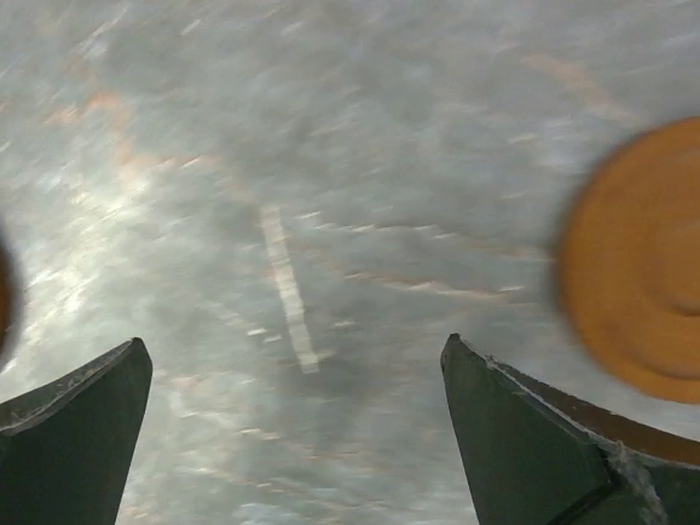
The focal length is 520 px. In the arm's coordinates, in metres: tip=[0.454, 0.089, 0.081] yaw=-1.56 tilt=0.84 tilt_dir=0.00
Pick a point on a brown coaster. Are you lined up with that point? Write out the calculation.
Brown coaster: at (689, 251)
Spot straight below the gripper: (295, 325)
Error right in the picture ≈ 0.152 m
Error up in the picture ≈ 0.029 m
Picture right, in the arm's axes = (cos(yaw), sin(yaw)) = (cos(-1.56), sin(-1.56)) = (0.011, -1.000)
Picture up, in the arm's axes = (-sin(yaw), cos(yaw)) = (1.000, 0.011)
Move = error right × picture right + error up × picture up = 0.152 × (0.011, -1.000) + 0.029 × (1.000, 0.011) = (0.031, -0.152) m
Target = tip + move = (0.454, 0.089) + (0.031, -0.152) = (0.485, -0.063) m
Length of the move = √(0.031² + (-0.152)²) = 0.155 m
Lined up (within 0.02 m)? 0.155 ≥ 0.02, so no
